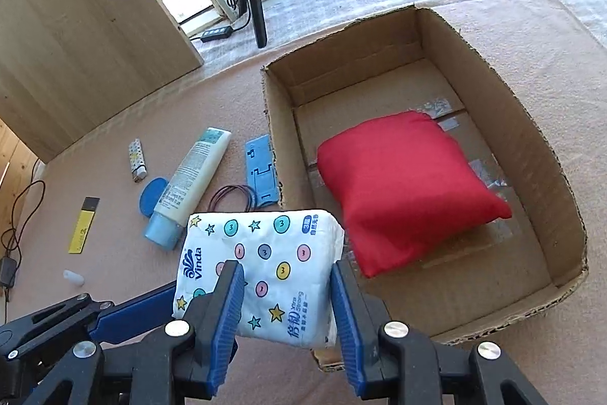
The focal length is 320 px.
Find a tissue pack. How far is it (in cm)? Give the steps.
Pixel: (264, 276)
Opposite edges: (253, 338), (263, 212)
Span in pixels = √((263 - 253)² + (338 - 212)²) = 126 px
Real span ≈ 5.2 cm
Depth = focal length × real span / span in pixels = 320 × 5.2 / 126 = 13.2 cm
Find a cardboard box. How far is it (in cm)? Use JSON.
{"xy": [534, 135], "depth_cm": 15.1}
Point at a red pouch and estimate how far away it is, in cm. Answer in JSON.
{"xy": [406, 186], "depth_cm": 18.2}
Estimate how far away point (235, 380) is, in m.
0.22
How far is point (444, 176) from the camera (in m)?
0.18
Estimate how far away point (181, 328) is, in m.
0.08
